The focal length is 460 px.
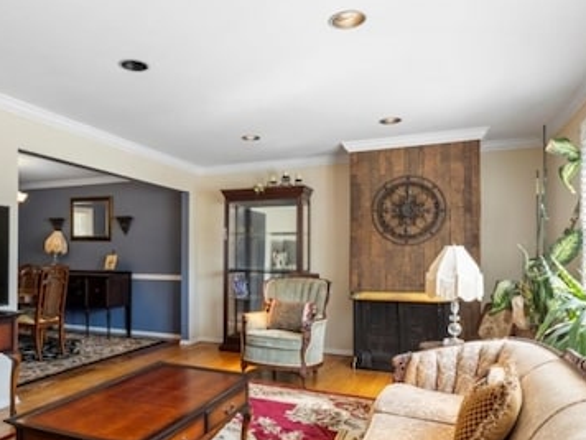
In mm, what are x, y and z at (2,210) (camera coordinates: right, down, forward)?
(-2073, -71, 3057)

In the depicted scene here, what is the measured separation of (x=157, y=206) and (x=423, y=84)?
4.27 meters

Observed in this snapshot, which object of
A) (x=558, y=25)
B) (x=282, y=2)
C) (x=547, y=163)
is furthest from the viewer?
(x=547, y=163)

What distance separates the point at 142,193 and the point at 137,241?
0.71 metres

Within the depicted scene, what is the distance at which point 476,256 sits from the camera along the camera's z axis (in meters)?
4.81

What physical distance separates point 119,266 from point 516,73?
5521mm

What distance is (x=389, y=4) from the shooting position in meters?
2.43

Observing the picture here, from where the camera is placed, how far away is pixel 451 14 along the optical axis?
2.57m

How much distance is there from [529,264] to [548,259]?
0.52 feet

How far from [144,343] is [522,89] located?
4.96 m

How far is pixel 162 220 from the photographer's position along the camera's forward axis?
6.55 m

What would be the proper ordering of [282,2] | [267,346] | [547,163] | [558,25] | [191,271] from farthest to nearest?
[191,271], [547,163], [267,346], [558,25], [282,2]

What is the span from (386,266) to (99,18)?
3667mm

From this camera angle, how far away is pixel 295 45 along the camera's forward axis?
281cm

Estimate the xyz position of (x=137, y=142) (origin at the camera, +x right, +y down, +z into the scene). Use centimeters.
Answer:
(-166, -81, 478)

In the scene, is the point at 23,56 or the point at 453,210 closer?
the point at 23,56

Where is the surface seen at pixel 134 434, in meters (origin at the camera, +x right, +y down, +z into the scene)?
(-0.65, 0.88, 1.77)

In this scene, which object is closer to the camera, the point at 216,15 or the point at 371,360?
the point at 216,15

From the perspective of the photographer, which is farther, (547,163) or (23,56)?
(547,163)

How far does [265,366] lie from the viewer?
169 inches

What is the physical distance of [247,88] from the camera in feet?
11.3

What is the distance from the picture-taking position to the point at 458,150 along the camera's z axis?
4.95 m

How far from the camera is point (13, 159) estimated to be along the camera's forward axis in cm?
342
